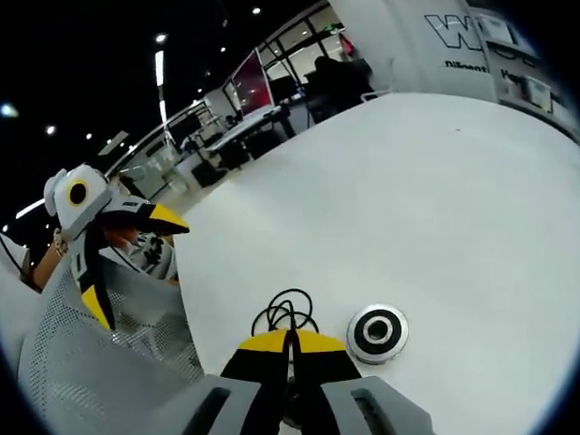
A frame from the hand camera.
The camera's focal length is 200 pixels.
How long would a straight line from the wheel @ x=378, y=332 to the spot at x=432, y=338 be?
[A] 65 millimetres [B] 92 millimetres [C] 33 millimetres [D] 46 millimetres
[D]
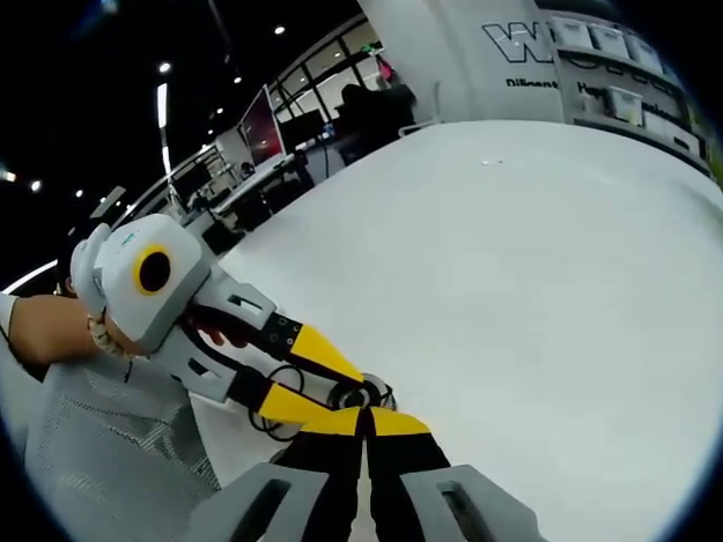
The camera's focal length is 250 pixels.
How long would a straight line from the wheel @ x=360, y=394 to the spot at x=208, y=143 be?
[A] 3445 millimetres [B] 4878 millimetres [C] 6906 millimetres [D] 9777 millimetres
[B]
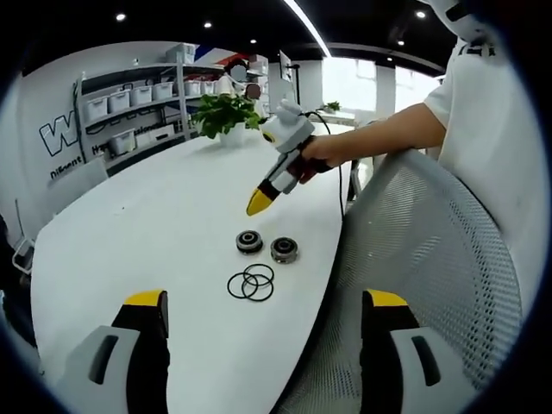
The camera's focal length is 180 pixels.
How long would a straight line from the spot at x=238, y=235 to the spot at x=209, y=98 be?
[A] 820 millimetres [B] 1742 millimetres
[A]
